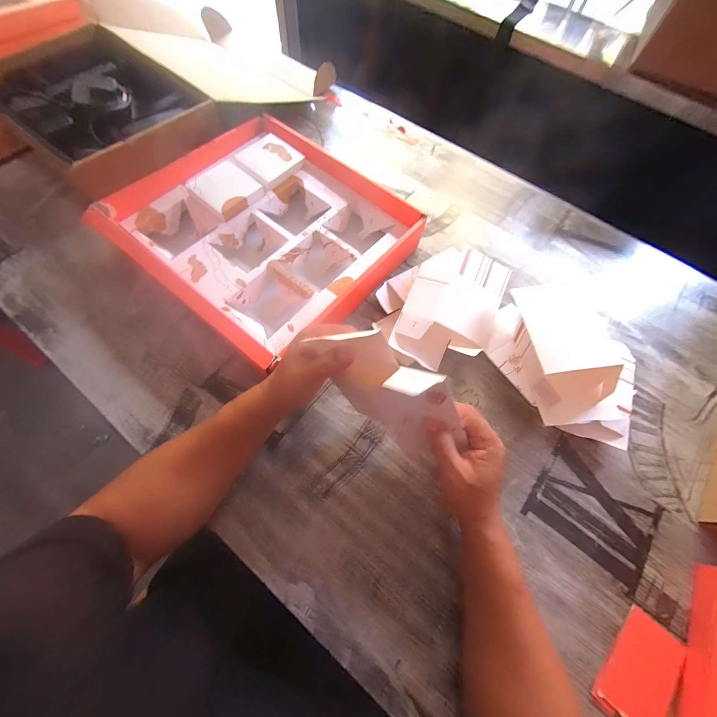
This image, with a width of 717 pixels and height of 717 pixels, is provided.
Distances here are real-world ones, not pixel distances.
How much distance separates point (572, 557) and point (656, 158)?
102.0cm

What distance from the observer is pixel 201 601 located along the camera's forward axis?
1.089 ft

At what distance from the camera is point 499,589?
279 millimetres

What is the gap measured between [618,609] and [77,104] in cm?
109.1

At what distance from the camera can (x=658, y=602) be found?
34.1cm

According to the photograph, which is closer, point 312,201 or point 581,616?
point 581,616

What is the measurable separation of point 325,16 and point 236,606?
5.321 feet

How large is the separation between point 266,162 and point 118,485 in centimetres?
51.4

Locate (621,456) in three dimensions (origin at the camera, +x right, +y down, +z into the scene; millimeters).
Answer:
(351, 131, 403)

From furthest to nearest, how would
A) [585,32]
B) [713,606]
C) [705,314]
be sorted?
[585,32]
[705,314]
[713,606]

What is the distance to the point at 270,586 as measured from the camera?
32.9 centimetres

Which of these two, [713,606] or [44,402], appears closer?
[713,606]

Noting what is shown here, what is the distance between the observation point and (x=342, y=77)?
1.185m

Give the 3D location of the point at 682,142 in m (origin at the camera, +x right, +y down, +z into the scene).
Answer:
(0.798, -0.533, 0.744)

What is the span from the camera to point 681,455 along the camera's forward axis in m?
0.408

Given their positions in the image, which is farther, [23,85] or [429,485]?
[23,85]

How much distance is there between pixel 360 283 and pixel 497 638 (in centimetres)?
40.6

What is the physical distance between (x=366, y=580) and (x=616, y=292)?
0.580m

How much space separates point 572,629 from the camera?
1.078 ft

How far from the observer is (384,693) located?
0.979ft

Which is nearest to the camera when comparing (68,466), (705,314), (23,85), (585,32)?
(705,314)

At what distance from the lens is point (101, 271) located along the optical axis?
1.593ft

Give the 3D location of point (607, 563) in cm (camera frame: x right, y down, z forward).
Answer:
(29.2, 24.0, 35.5)
